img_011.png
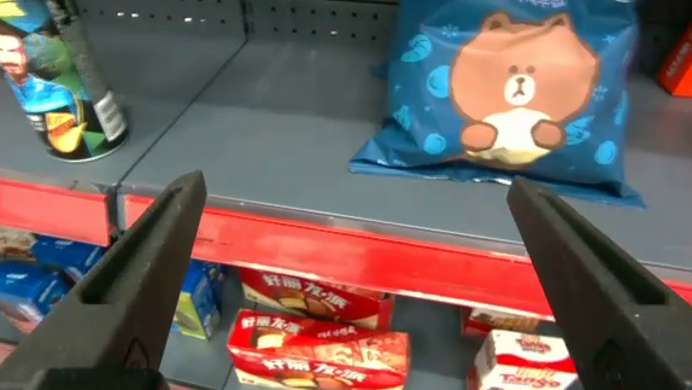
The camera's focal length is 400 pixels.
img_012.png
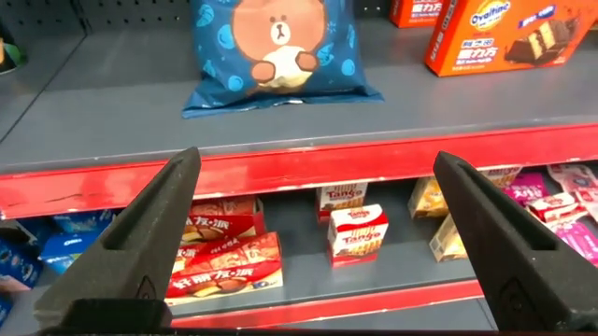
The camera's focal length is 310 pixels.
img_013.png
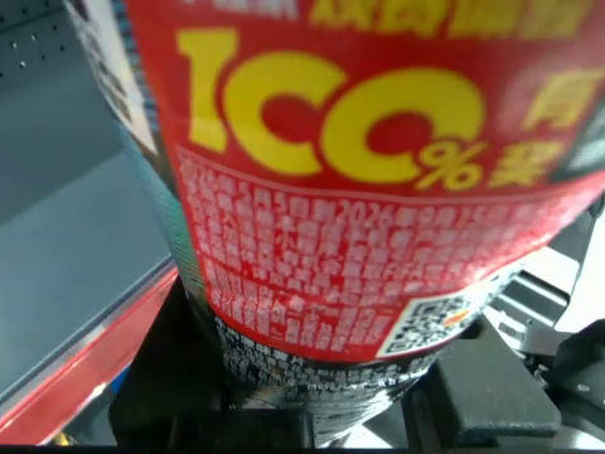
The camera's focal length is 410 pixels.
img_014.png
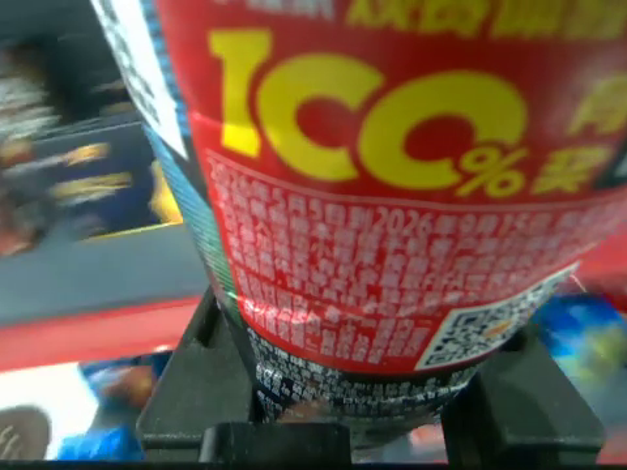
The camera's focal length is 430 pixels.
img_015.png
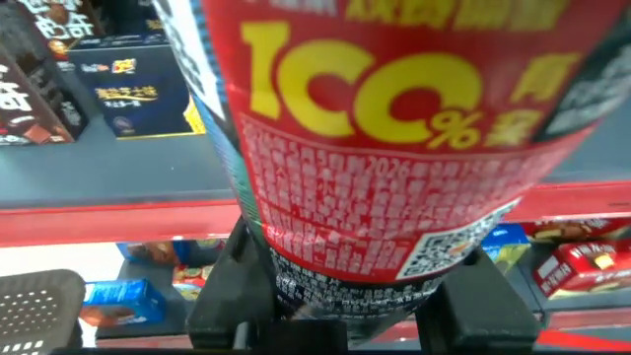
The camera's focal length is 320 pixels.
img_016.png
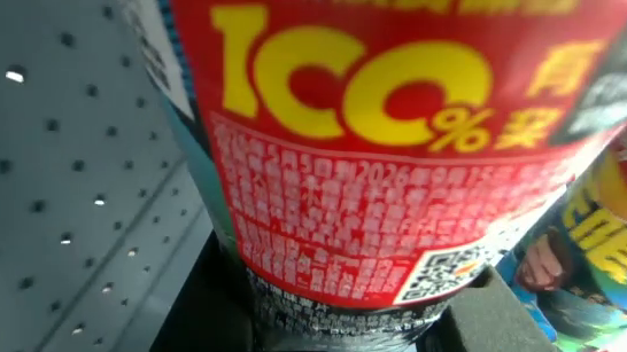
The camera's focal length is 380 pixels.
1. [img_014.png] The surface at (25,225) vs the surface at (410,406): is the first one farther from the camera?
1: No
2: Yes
2
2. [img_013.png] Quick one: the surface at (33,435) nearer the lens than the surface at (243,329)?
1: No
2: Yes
1
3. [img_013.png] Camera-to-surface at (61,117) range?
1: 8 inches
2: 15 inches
2
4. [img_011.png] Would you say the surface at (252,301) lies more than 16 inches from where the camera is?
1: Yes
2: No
1
